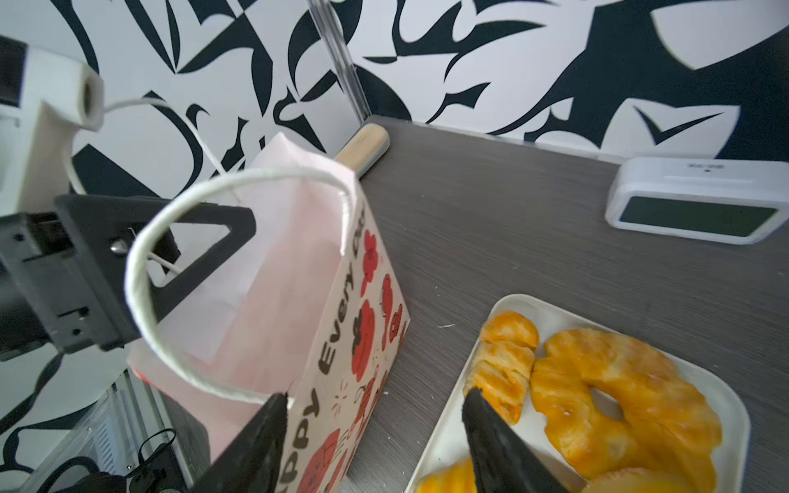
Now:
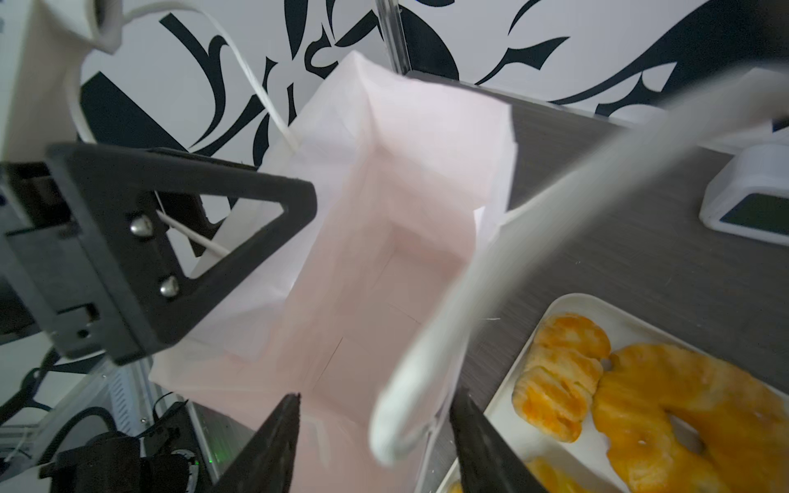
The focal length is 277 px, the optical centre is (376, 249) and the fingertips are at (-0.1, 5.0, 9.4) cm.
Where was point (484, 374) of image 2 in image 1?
[443, 375]
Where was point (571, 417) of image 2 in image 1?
[511, 401]
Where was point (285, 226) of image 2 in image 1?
[230, 243]
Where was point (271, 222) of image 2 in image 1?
[219, 241]
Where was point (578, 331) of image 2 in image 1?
[512, 326]
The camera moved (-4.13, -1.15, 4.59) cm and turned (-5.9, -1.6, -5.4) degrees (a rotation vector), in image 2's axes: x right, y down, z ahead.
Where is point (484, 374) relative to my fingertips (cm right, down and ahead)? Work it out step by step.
In image 1: (443, 375)
Lens distortion: small
Without the rotation = (443, 375) rotated by (5.9, 1.6, 5.4) degrees = (438, 349)
Parallax in x = 438 - 484 = -46 px
Pixels from centre = 438 - 376 = 62 px
Depth = (focal length * move right - pixels from centre * move ahead) / parallax = (277 * (-4.13) - 62 * 4.59) / (-46) = (-1144.01 - 284.58) / (-46) = -1428.59 / (-46) = 31.1 cm
Right of the camera: about 12.2 cm
Down from the camera: about 13.2 cm
From the fingertips = (right, down, depth) - fingertips = (12.2, 13.2, 31.1) - (-0.1, 5.0, 9.4) = (12.3, 8.2, 21.7) cm
Between the fingers? no
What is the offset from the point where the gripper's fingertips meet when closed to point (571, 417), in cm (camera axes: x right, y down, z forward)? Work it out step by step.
In image 1: (511, 401)
Lens distortion: small
Without the rotation = (511, 401) rotated by (5.9, 1.6, 5.4) degrees = (500, 379)
Parallax in x = 500 - 571 = -71 px
Pixels from centre = 500 - 376 = 124 px
Depth = (focal length * move right - pixels from centre * move ahead) / parallax = (277 * (-4.13) - 124 * 4.59) / (-71) = (-1144.01 - 569.16) / (-71) = -1713.17 / (-71) = 24.1 cm
Right of the camera: about 17.2 cm
Down from the camera: about 13.8 cm
From the fingertips = (right, down, depth) - fingertips = (17.2, 13.8, 24.1) - (-0.1, 5.0, 9.4) = (17.3, 8.8, 14.7) cm
Between the fingers? no
